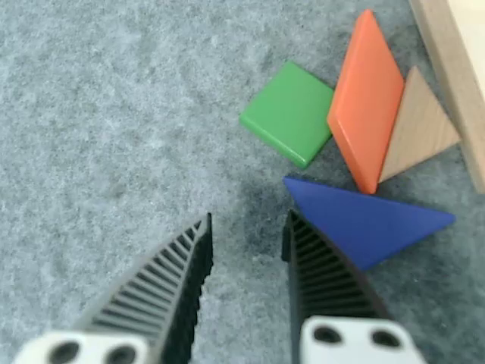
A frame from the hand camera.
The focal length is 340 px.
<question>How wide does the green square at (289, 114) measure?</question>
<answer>3.3 centimetres</answer>
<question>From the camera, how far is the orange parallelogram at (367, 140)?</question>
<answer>12.2 centimetres</answer>
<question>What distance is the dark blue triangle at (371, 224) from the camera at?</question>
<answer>12.1 centimetres</answer>
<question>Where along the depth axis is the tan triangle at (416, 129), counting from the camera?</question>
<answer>12.5 centimetres</answer>
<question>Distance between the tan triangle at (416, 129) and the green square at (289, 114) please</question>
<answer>4.6 centimetres</answer>
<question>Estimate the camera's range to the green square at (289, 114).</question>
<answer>13.2 centimetres</answer>
